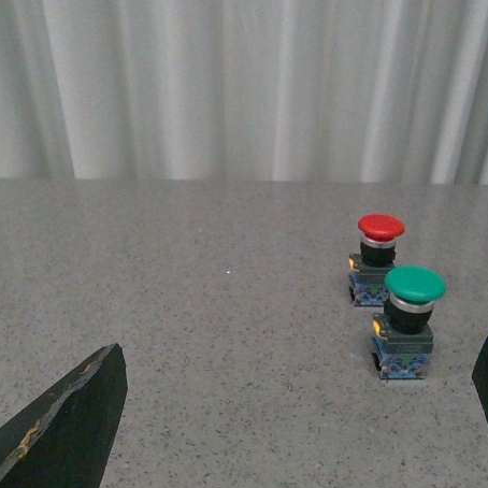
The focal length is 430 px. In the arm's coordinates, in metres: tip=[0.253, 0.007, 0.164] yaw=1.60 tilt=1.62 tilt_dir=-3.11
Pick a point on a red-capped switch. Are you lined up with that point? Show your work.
Red-capped switch: pixel (378, 259)
Spot straight below the gripper: below the image
Offset right in the image ~ 0.098 m
Offset up in the image ~ 0.239 m
Image right, in the arm's axes = (cos(yaw), sin(yaw)) = (cos(1.60), sin(1.60)) = (-0.029, 1.000)
Image up, in the arm's axes = (-sin(yaw), cos(yaw)) = (-1.000, -0.029)
Move = offset right * image right + offset up * image up = 0.098 * (-0.029, 1.000) + 0.239 * (-1.000, -0.029) = (-0.242, 0.091) m
Target = tip + move = (0.253, 0.007) + (-0.242, 0.091) = (0.011, 0.098) m
Length of the move = sqrt((-0.242)**2 + 0.091**2) = 0.259 m
Lined up (within 0.02 m)? 0.259 >= 0.02, so no
